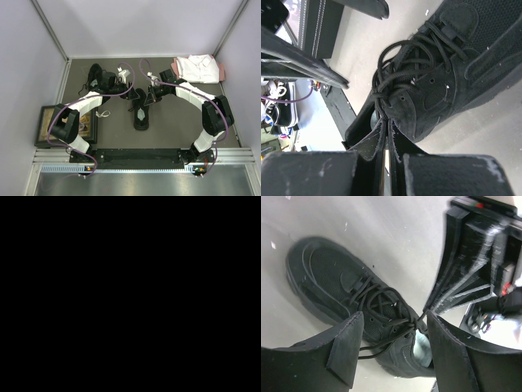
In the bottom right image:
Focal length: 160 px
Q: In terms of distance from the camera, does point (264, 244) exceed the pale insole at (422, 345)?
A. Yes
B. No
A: B.
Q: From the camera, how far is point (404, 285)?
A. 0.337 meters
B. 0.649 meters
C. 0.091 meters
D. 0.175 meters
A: A.
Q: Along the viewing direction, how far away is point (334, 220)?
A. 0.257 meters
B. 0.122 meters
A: A.
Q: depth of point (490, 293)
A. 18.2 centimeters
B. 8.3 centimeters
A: A.
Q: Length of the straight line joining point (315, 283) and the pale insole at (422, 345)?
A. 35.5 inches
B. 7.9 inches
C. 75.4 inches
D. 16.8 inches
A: B.
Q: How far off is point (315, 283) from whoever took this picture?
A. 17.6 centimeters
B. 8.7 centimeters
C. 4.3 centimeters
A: A.
